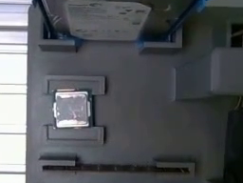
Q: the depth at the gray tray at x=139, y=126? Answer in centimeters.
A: Depth: 36.3 centimeters.
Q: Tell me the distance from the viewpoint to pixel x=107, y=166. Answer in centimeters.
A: I'd say 35.8 centimeters.
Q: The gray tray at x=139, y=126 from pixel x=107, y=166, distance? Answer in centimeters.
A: That's roughly 4.9 centimeters.
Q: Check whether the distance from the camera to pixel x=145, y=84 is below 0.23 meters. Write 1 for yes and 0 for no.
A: 0
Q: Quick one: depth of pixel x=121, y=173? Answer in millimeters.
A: 358 millimeters or so.
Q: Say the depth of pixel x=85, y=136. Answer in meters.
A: About 0.351 meters.
